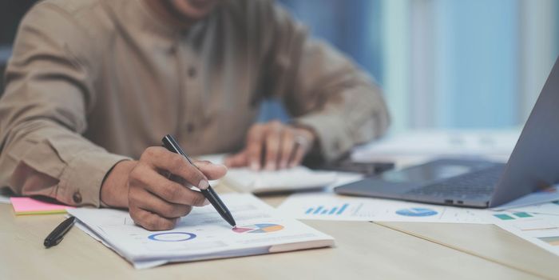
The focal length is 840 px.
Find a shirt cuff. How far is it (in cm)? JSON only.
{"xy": [85, 178], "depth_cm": 116.7}
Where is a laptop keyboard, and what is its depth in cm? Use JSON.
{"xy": [463, 185], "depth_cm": 124.1}
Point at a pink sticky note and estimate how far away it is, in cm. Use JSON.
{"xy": [36, 206], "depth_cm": 117.2}
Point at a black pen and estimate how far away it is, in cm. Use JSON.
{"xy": [206, 192], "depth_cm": 100.9}
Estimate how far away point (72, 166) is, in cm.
121.0
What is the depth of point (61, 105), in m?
1.424
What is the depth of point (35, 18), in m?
1.558
